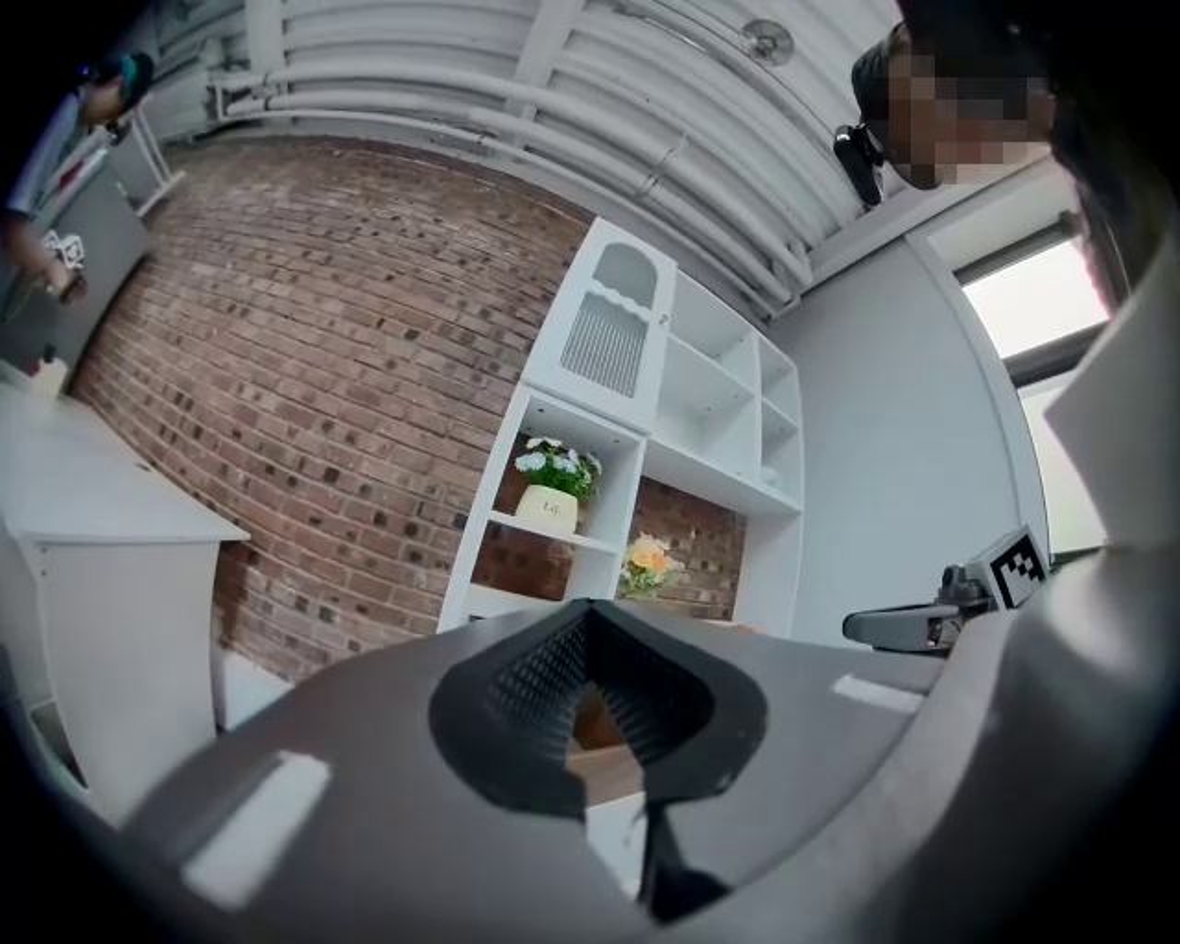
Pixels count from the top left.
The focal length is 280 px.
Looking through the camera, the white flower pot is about 54.1 cm away.
